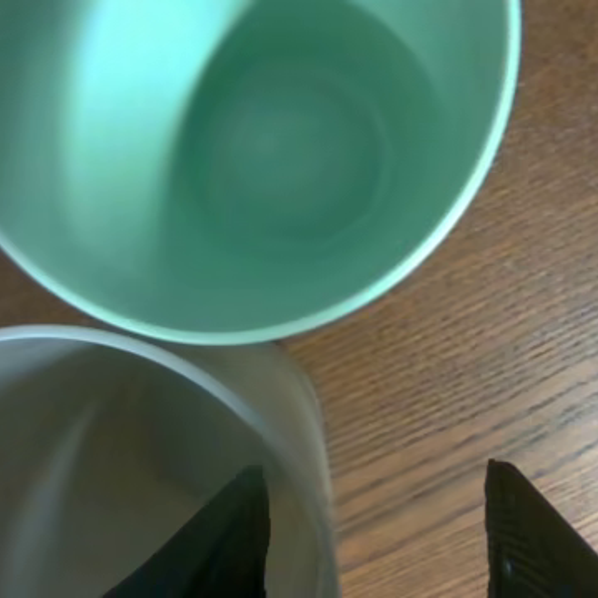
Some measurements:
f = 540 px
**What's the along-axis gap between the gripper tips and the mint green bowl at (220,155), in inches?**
3.2 inches

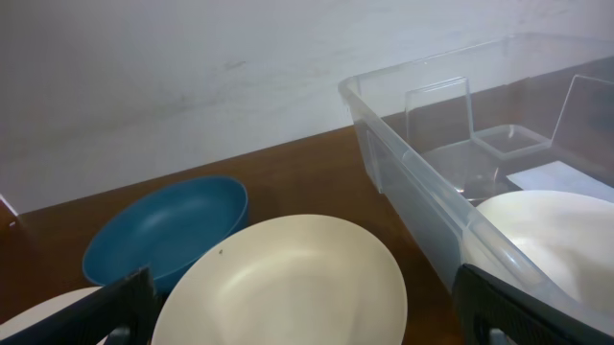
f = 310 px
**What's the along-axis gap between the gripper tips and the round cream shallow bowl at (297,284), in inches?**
6.3 inches

